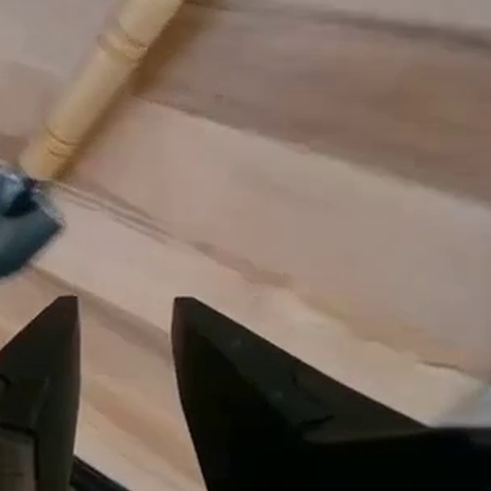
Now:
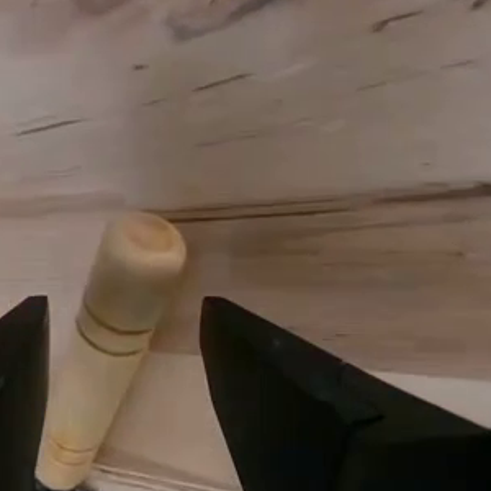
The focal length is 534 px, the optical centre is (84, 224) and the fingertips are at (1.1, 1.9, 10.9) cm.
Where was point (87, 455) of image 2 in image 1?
[66, 150]
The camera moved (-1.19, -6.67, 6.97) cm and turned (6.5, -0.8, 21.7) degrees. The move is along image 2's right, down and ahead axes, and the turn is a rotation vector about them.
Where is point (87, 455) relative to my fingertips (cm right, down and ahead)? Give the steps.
Match in image 1: (66, 150)
Lens distortion: small
Without the rotation = (66, 150) rotated by (-6.5, 0.8, -21.7) degrees = (59, 220)
Parallax in y = 220 - 455 = -235 px
Pixels from centre = 220 - 224 = -4 px
Depth = (focal length · move down - pixels from centre · move ahead) / parallax = (534 · (-6.67) - (-4) · 6.97) / (-235) = (-3561.78 - (-27.88)) / (-235) = -3533.9 / (-235) = 15.0 cm
Right of the camera = (x - centre x) · depth / focal length = (87 - 84) · 15.0 / 534 = 0.1 cm
Down from the camera = (y - centre y) · depth / focal length = (455 - 224) · 15.0 / 534 = 6.5 cm
Offset = (right, down, depth) - fingertips = (0.1, 6.5, 15.0) - (1.1, 1.9, 10.9) = (-1.0, 4.6, 4.1) cm
Between the fingers? no
